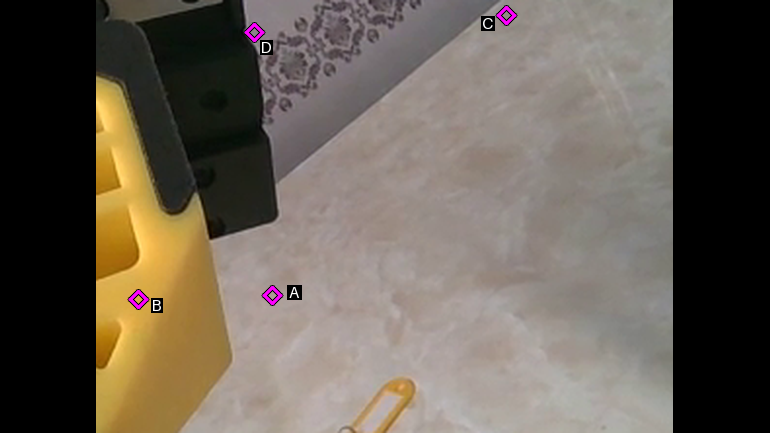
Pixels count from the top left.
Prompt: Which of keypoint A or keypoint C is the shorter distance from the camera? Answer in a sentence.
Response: The closer one is keypoint A.

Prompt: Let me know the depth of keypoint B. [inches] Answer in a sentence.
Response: I'd estimate 3.9 inches.

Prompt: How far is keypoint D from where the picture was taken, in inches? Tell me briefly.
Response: Somewhere near 29.9 inches.

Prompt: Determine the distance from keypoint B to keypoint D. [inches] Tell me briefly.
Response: Around 27.3 inches.

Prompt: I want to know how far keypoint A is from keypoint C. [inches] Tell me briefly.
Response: About 15.2 inches, straight-line.

